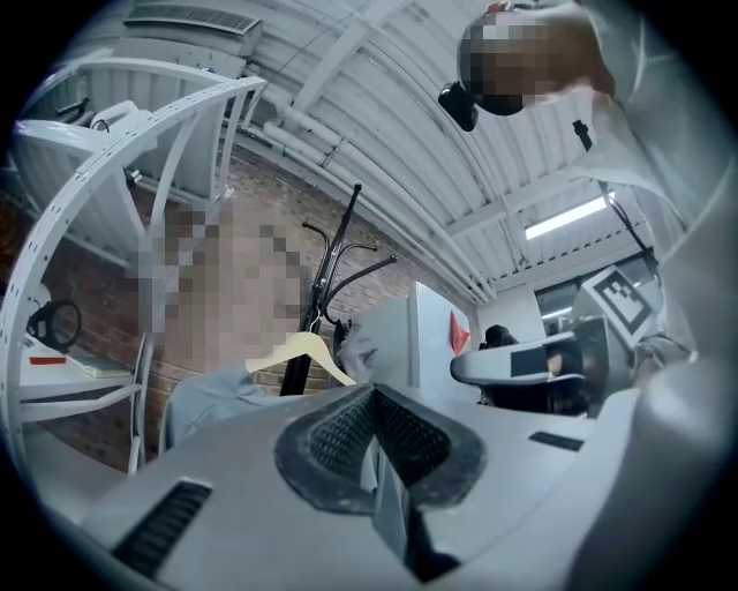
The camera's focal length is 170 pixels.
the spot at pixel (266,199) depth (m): 0.95
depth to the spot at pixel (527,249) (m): 2.04
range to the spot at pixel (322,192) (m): 1.30
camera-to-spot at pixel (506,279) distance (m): 2.73
